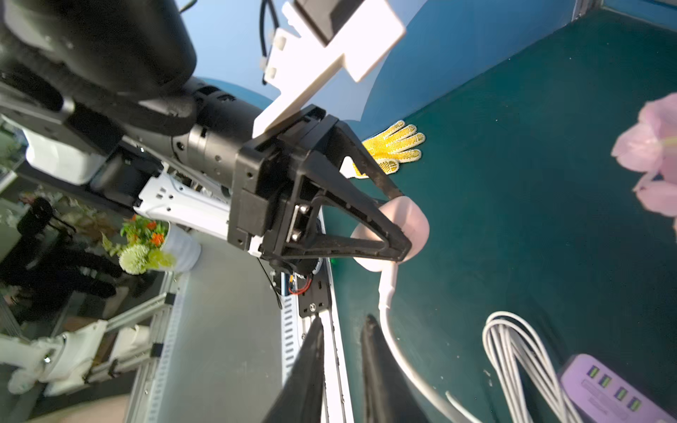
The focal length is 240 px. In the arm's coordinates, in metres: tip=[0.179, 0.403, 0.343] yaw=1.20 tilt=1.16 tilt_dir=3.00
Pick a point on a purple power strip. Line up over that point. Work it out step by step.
Purple power strip: pixel (603, 395)
Where the gripper would land: (448, 375)
Offset right in the image ≈ 0.147 m
Offset up in the image ≈ -0.018 m
Image right, in the arm's axes = (cos(yaw), sin(yaw)) = (cos(1.20), sin(1.20)) = (0.362, 0.932)
Image up, in the arm's axes = (-sin(yaw), cos(yaw)) = (-0.932, 0.362)
Move = offset right × image right + offset up × image up = 0.147 × (0.362, 0.932) + (-0.018) × (-0.932, 0.362) = (0.070, 0.130) m
Goal = tip + move = (0.179, 0.403) + (0.070, 0.130) = (0.249, 0.533) m
Length of the move = √(0.070² + 0.130²) = 0.148 m
Lined up to begin with (within 0.02 m)? 0.148 ≥ 0.02, so no
